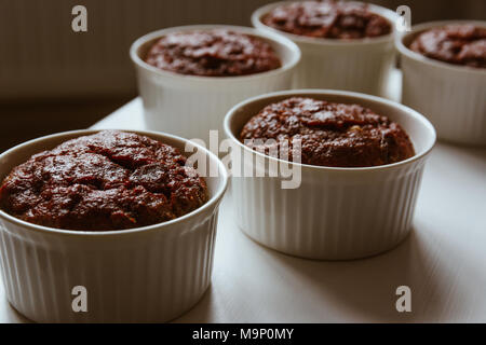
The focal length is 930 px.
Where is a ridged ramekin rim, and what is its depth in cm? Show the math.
Location: (334, 93)
Edges: (226, 119), (435, 138)
Apparent size = √((435 - 226)² + (138 - 119)²) = 210 px
True size ≈ 9.5 cm
Depth = focal length · true size / apparent size = 930 · 9.5 / 210 = 42.1 cm
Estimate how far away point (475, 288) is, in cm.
38.5
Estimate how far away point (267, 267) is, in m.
0.39
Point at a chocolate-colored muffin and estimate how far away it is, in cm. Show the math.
Location: (328, 134)
Edges: (244, 125), (413, 147)
Apparent size = √((413 - 244)² + (147 - 125)²) = 170 px
True size ≈ 7.5 cm
Depth = focal length · true size / apparent size = 930 · 7.5 / 170 = 41.0 cm
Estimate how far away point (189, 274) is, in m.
0.36
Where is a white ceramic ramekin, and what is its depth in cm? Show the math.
Location: (331, 191)
Edges: (233, 197), (419, 182)
Apparent size = √((419 - 233)² + (197 - 182)²) = 187 px
True size ≈ 7.9 cm
Depth = focal length · true size / apparent size = 930 · 7.9 / 187 = 39.3 cm
